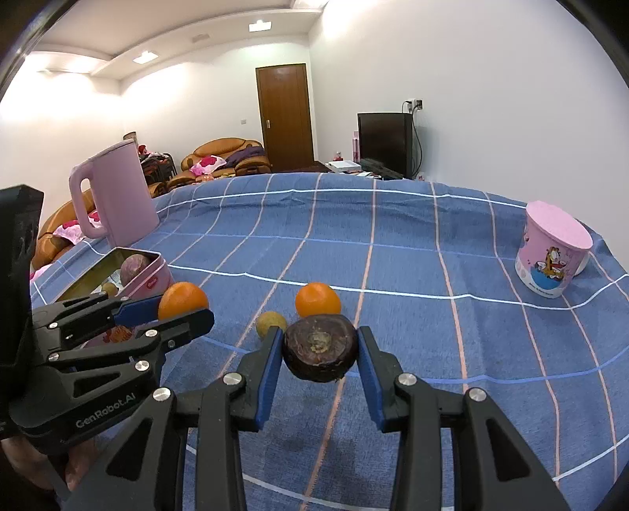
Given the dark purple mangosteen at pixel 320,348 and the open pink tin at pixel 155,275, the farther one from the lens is the open pink tin.
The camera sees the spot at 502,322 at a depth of 17.4 centimeters.
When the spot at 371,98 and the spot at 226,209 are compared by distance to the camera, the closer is the spot at 226,209.
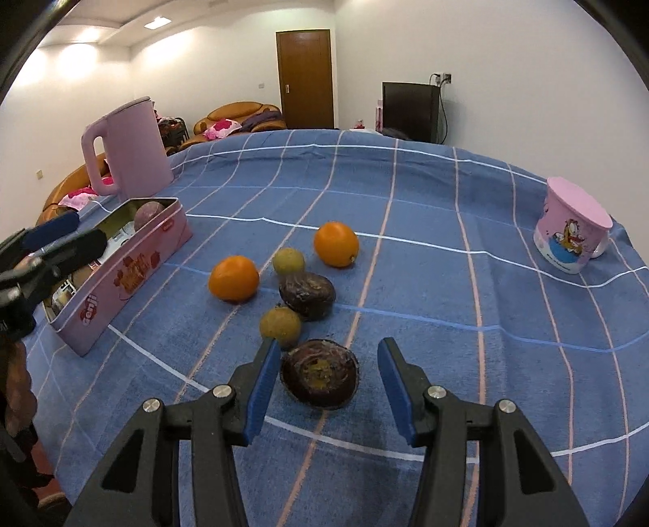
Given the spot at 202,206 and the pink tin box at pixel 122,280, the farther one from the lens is the spot at 202,206.
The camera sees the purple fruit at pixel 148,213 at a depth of 23.0 centimeters.
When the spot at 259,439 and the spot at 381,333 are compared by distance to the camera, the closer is the spot at 259,439.
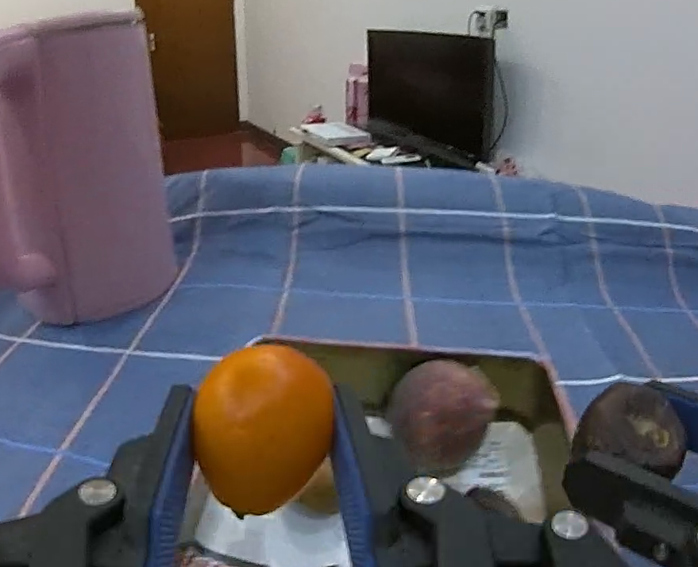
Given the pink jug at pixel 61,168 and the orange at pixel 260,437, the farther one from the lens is the pink jug.
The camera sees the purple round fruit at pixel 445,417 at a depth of 19.9 centimeters.
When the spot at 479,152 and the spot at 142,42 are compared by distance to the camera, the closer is the spot at 142,42.
